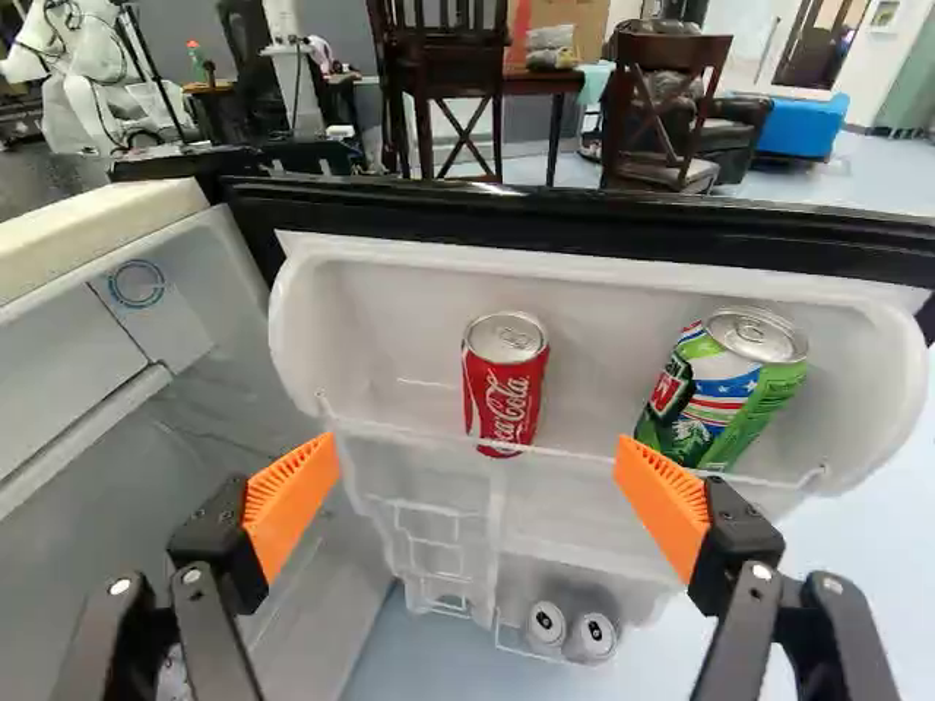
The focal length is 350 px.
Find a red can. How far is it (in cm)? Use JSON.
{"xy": [506, 383], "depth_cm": 21.3}
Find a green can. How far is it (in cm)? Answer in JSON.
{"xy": [722, 387], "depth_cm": 19.0}
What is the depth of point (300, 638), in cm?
62.3
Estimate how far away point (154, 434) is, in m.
0.542
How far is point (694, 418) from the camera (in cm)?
21.1
